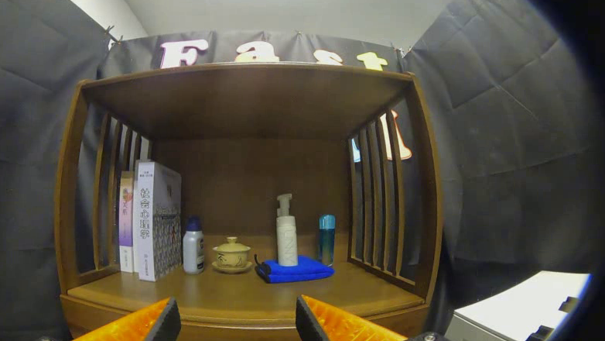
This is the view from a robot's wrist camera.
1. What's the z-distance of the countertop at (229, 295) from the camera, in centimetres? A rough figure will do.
~34 cm.
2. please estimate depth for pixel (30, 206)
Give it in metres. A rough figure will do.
~0.47 m.
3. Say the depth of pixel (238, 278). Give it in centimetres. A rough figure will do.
~44 cm.
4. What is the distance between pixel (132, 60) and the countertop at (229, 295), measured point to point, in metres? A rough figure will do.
~1.31 m.
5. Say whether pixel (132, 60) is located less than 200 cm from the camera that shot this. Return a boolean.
True
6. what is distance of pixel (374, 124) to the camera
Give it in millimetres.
~538 mm.
